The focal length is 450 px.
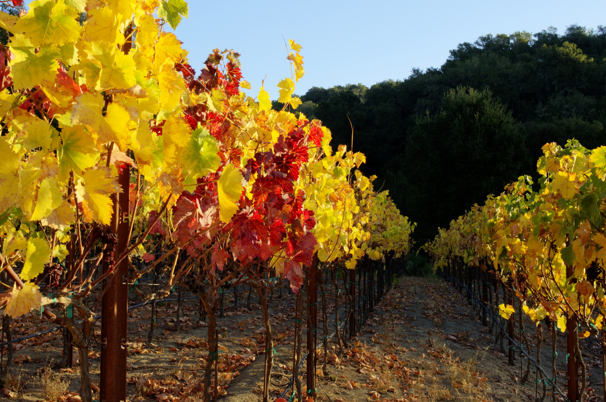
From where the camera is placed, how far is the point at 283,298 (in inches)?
504

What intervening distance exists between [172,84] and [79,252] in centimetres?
63

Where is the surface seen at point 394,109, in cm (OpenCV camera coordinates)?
(862, -870, 4213)

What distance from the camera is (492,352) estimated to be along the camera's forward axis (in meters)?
8.55

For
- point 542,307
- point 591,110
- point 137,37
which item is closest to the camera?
point 137,37

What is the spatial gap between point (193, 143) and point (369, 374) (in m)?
5.78

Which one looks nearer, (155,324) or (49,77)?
(49,77)

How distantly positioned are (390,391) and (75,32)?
569cm

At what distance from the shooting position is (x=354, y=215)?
20.3ft

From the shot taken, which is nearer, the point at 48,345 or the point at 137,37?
the point at 137,37

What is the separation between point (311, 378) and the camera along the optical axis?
4750 mm

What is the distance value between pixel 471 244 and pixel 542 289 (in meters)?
7.60

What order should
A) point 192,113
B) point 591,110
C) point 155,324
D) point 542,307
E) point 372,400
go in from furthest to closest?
point 591,110
point 155,324
point 372,400
point 542,307
point 192,113

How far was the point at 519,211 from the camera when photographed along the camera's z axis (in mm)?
5372

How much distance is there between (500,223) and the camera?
608 centimetres

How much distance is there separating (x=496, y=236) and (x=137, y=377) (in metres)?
5.13

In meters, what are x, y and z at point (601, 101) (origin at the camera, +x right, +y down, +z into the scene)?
(20.07, -6.72, 29.91)

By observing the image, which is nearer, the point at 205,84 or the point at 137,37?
the point at 137,37

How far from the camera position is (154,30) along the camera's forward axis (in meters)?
1.24

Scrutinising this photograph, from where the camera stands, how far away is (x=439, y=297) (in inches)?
653

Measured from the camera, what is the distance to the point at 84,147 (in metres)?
1.02

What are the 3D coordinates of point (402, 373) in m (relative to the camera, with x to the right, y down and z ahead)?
(1.43, 2.47, 6.54)

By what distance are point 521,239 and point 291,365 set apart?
3.34 metres
